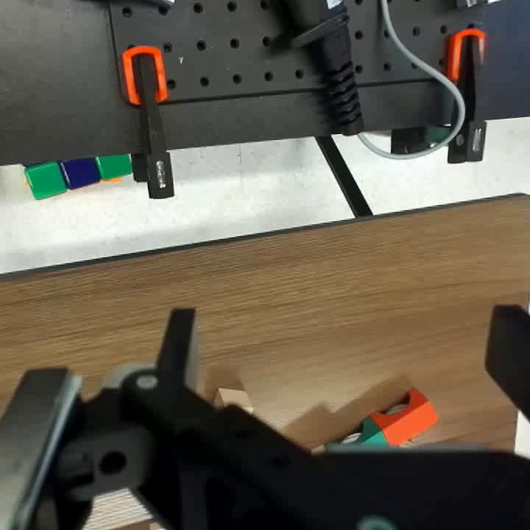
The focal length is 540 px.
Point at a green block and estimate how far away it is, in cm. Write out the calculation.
Location: (55, 186)
Opposite edges: (28, 184), (62, 175)
Span in pixels = sqrt((62 - 28)^2 + (184 - 175)^2) = 35 px
Actual span: about 6.5 cm
Distance from the camera = focal length * actual span / span in pixels = 540 * 6.5 / 35 = 100.3 cm
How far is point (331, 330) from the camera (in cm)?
54.5
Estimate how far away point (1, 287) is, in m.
0.452
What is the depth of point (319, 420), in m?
0.575
